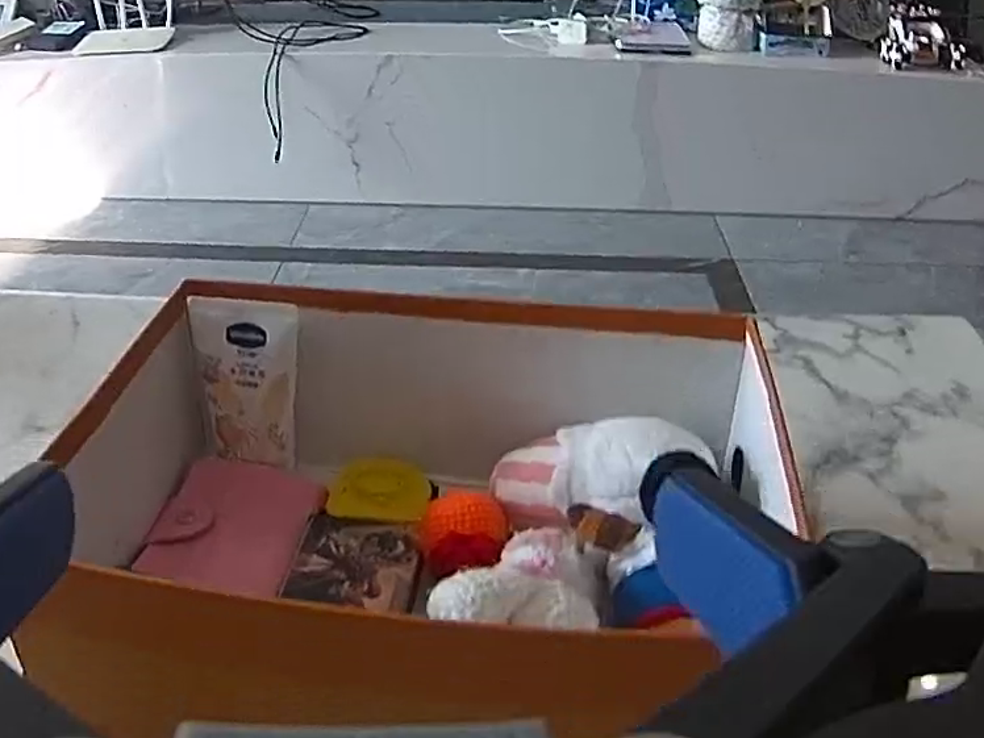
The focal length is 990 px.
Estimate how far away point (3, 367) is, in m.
0.652
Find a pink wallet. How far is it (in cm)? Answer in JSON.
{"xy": [234, 528], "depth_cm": 47.1}
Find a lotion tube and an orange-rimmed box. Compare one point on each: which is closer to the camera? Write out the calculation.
Lotion tube: pixel (244, 383), depth ~ 50.0 cm
Orange-rimmed box: pixel (333, 653), depth ~ 30.3 cm
Depths: 30.3 < 50.0
Closer to the camera: orange-rimmed box
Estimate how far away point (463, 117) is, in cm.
182.4
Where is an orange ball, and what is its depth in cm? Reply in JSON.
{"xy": [467, 518], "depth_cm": 43.5}
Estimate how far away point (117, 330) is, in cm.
69.7
